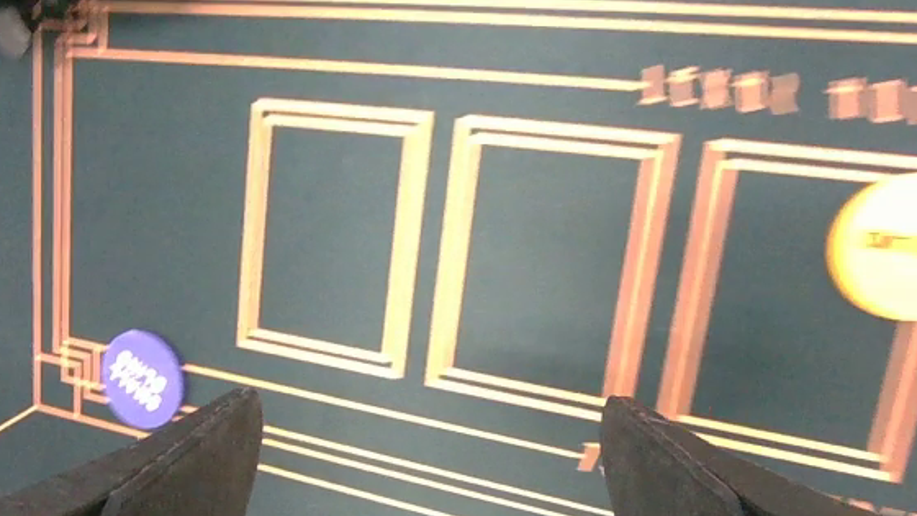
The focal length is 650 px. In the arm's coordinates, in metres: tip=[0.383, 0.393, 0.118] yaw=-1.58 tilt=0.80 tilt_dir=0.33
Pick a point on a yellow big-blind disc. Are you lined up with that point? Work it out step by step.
Yellow big-blind disc: pixel (899, 238)
Where the gripper would land if lowered straight down: (524, 339)
Gap right in the picture ≈ 0.125 m
Gap up in the picture ≈ 0.040 m
Picture right, in the arm's axes = (cos(yaw), sin(yaw)) = (cos(-1.58), sin(-1.58)) = (-0.009, -1.000)
Picture up, in the arm's axes = (-sin(yaw), cos(yaw)) = (1.000, -0.009)
Move = gap right · picture right + gap up · picture up = 0.125 · (-0.009, -1.000) + 0.040 · (1.000, -0.009) = (0.039, -0.125) m
Goal = tip + move = (0.383, 0.393) + (0.039, -0.125) = (0.422, 0.268) m
Length of the move = √(0.039² + (-0.125)²) = 0.131 m
Lined up (within 0.02 m)? 0.131 ≥ 0.02, so no
